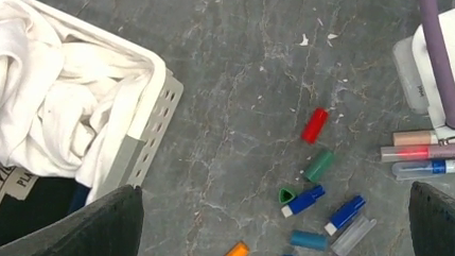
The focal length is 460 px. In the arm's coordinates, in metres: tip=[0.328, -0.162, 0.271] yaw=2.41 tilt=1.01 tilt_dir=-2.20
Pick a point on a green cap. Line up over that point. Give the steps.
Green cap: at (314, 171)
Where the gripper would land: (324, 192)
Gap right in the image: about -0.008 m
Gap up in the image: about 0.018 m
Image right, in the arm's axes = (cos(yaw), sin(yaw)) = (cos(2.41), sin(2.41)) = (-0.744, 0.668)
Image up, in the arm's axes = (-sin(yaw), cos(yaw)) = (-0.668, -0.744)
Move = gap right * image right + gap up * image up = -0.008 * (-0.744, 0.668) + 0.018 * (-0.668, -0.744) = (-0.006, -0.019) m
Goal = tip + move = (0.328, -0.162) + (-0.006, -0.019) = (0.322, -0.181) m
Distance to move = sqrt((-0.006)^2 + (-0.019)^2) = 0.01992 m
Lined up already (within 0.02 m)? 0.01992 < 0.02, so yes
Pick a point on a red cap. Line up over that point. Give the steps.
Red cap: at (317, 119)
Where the gripper would land: (324, 192)
Gap right in the image: about -0.005 m
Gap up in the image: about 0.064 m
Image right, in the arm's axes = (cos(yaw), sin(yaw)) = (cos(2.41), sin(2.41)) = (-0.744, 0.668)
Image up, in the arm's axes = (-sin(yaw), cos(yaw)) = (-0.668, -0.744)
Move = gap right * image right + gap up * image up = -0.005 * (-0.744, 0.668) + 0.064 * (-0.668, -0.744) = (-0.039, -0.051) m
Goal = tip + move = (0.328, -0.162) + (-0.039, -0.051) = (0.289, -0.213) m
Distance to move = sqrt((-0.039)^2 + (-0.051)^2) = 0.064 m
Lined up already (within 0.02 m)? 0.064 >= 0.02, so no
